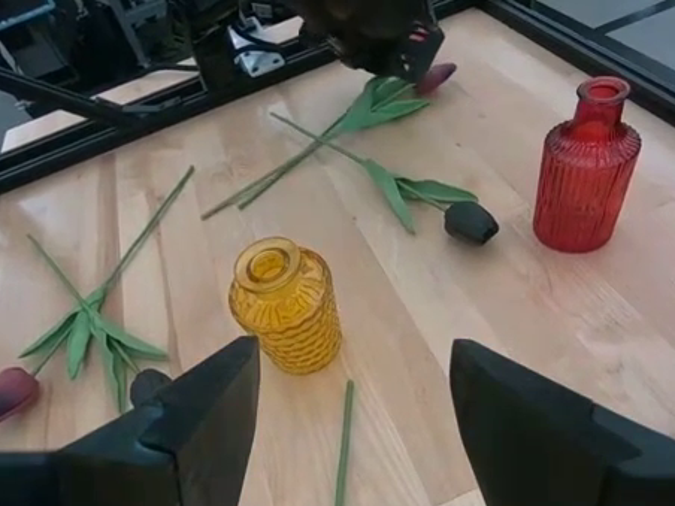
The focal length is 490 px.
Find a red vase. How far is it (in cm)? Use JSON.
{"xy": [590, 148], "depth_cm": 31.7}
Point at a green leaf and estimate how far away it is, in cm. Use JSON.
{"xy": [381, 176], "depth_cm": 48.1}
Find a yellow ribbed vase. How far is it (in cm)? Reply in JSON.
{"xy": [282, 303], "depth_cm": 30.6}
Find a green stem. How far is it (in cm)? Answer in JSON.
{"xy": [348, 390], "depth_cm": 35.1}
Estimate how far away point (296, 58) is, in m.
0.654
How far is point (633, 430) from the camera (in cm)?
6.5
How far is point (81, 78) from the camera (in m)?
2.587
